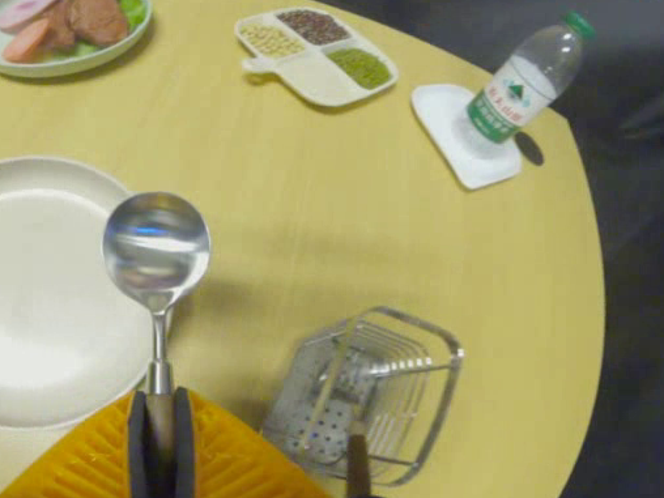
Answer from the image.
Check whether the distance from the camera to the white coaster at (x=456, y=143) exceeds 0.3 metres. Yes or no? yes
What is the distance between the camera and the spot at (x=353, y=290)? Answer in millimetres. 343 millimetres
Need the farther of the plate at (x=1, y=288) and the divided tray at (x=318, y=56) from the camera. the divided tray
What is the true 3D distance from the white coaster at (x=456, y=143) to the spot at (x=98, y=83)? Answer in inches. 14.9 inches
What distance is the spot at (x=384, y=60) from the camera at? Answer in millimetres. 464 millimetres
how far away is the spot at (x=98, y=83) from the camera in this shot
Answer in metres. 0.338 metres
